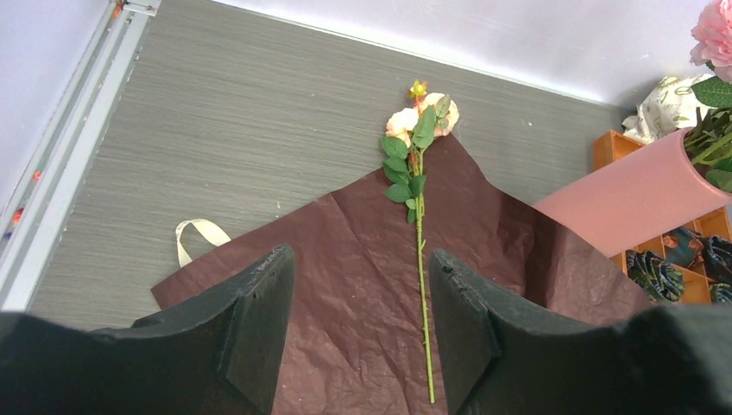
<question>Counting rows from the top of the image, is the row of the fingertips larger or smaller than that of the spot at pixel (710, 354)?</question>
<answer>smaller</answer>
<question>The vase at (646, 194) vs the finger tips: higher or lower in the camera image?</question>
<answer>higher</answer>
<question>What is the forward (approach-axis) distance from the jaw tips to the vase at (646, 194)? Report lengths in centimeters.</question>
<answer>19 cm</answer>
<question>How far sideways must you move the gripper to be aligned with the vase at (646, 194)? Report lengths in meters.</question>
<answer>right by 0.31 m</answer>
